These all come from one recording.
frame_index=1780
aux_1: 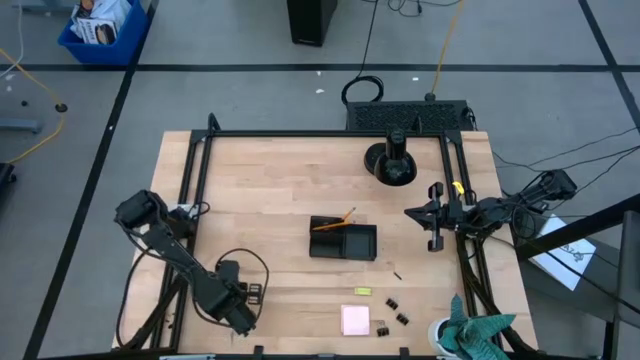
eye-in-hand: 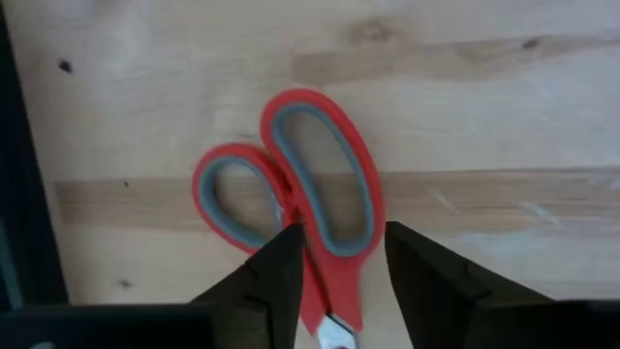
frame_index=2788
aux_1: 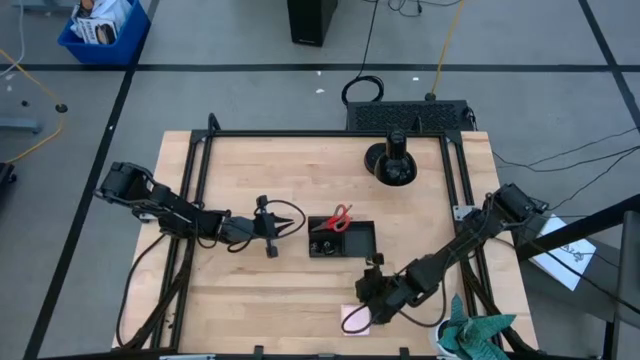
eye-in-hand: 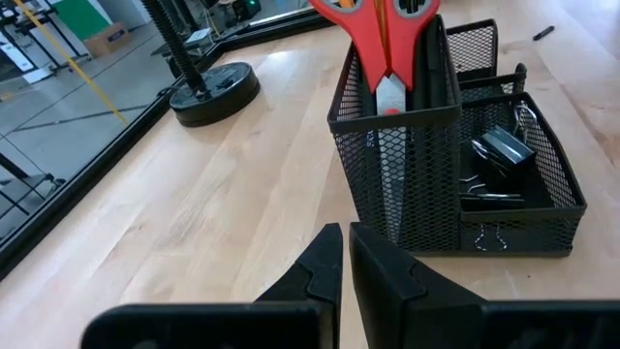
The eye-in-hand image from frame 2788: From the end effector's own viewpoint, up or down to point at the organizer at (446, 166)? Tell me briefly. Move up in the image.
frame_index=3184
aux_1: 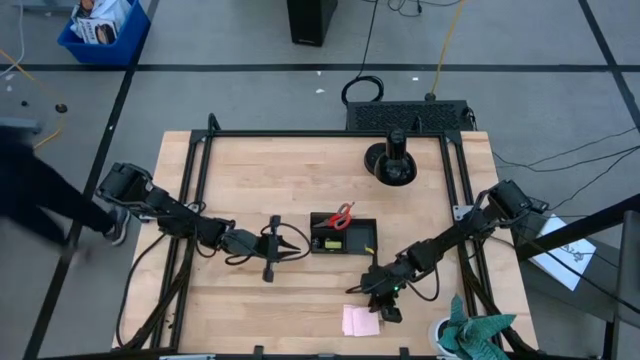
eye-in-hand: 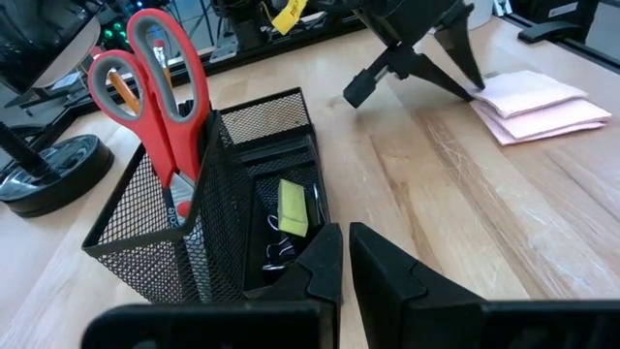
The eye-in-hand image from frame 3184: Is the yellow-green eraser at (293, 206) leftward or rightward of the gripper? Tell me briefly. Left, that's it.
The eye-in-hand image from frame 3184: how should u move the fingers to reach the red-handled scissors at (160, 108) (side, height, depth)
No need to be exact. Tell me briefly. 10 cm to the left, 3 cm up and 9 cm forward from the fingertips.
